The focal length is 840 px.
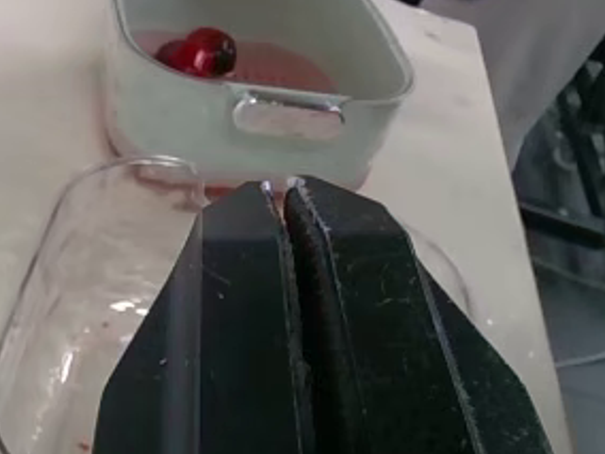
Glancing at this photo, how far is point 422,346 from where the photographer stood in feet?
0.220

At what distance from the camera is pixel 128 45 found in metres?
0.363

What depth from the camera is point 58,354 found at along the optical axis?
0.313 metres

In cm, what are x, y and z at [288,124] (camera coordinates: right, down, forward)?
(-0.7, -4.7, 38.8)

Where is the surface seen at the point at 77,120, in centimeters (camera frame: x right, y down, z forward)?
(-11.8, -5.5, 42.7)

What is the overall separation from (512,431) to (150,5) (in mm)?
457

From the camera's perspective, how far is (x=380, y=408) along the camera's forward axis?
6.2 cm

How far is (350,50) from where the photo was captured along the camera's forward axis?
476 mm

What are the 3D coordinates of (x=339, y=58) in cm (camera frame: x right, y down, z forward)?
(2.1, -9.7, 48.4)

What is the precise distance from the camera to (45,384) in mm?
301

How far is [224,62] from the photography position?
438mm

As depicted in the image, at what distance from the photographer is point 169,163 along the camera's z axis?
0.399m

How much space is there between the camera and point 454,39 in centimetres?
68.3

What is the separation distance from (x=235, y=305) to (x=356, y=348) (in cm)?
1.0
